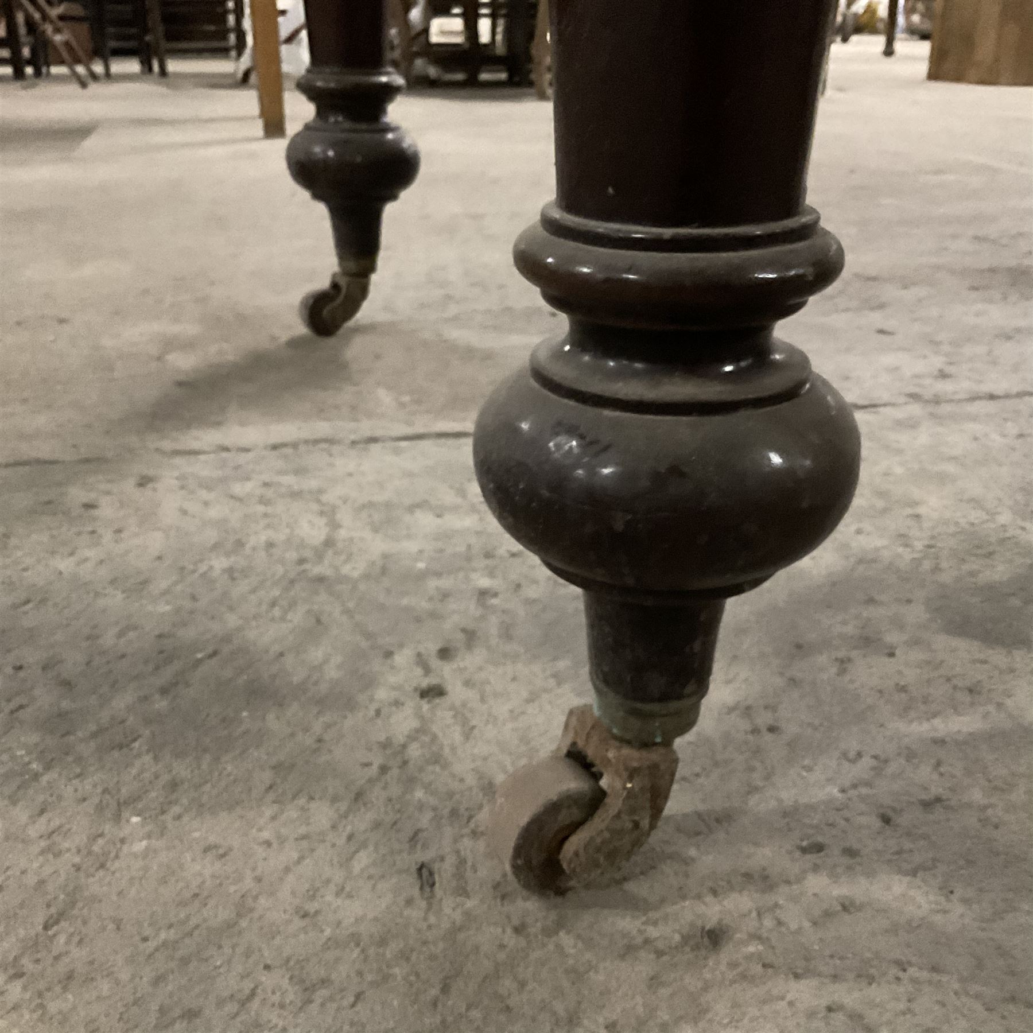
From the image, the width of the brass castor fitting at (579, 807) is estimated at 3.7 cm.
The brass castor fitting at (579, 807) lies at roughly 47.8 cm from the camera.
